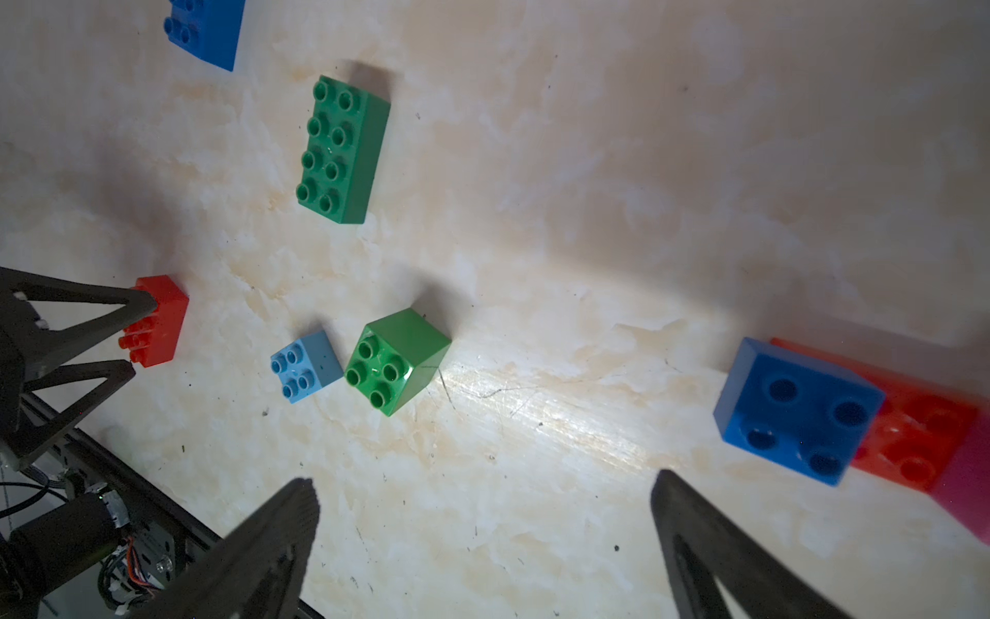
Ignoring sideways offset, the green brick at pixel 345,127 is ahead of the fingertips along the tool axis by 131 millimetres.
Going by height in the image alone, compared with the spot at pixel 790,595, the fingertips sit higher.
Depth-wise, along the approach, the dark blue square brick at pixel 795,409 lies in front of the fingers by 22 millimetres.
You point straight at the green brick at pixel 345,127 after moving 72 millimetres left and 82 millimetres up.
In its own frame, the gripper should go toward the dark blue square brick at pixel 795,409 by 98 millimetres right and 10 millimetres up.
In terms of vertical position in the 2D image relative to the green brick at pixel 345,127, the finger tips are further down.
